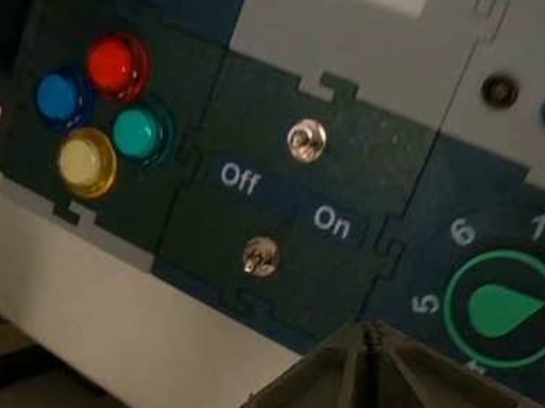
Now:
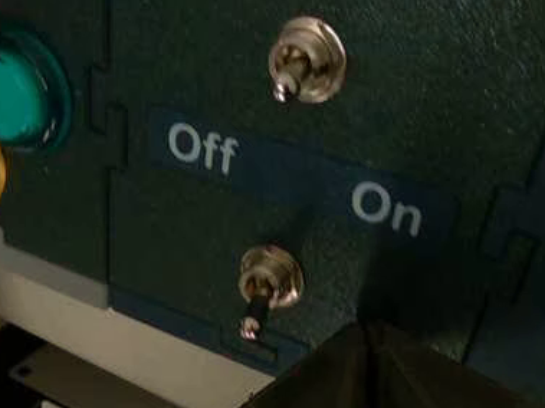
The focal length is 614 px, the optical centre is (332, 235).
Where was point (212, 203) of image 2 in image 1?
[236, 209]
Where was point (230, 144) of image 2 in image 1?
[256, 177]
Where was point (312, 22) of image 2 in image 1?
[313, 121]
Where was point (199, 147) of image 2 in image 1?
[238, 177]
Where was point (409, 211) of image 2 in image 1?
[343, 224]
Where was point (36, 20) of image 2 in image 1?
[166, 99]
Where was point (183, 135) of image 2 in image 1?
[230, 170]
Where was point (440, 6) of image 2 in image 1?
[372, 125]
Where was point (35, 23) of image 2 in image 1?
[165, 100]
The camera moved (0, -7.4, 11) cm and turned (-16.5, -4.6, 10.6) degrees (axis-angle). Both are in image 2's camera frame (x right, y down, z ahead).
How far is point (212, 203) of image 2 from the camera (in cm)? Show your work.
In image 1: (236, 209)
Lens distortion: small
Without the rotation = (236, 209) rotated by (16.5, 4.6, -10.6) degrees = (262, 41)
Disparity in y = 41 - 203 = -162 px
Pixels from centre = 41 - 235 = -194 px
Depth = (focal length * move down - pixels from centre * move ahead) / disparity = (614 * (-7.4) - (-194) * 11) / (-162) = (-4543.6 - (-2134)) / (-162) = -2409.6 / (-162) = 14.9 cm
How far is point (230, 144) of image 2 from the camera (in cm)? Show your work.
In image 1: (256, 177)
Lens distortion: small
Without the rotation = (256, 177) rotated by (16.5, 4.6, -10.6) degrees = (275, 2)
Disparity in y = 2 - 144 = -142 px
Pixels from centre = 2 - 235 = -233 px
Depth = (focal length * move down - pixels from centre * move ahead) / disparity = (614 * (-7.4) - (-233) * 11) / (-142) = (-4543.6 - (-2563)) / (-142) = -1980.6 / (-142) = 13.9 cm
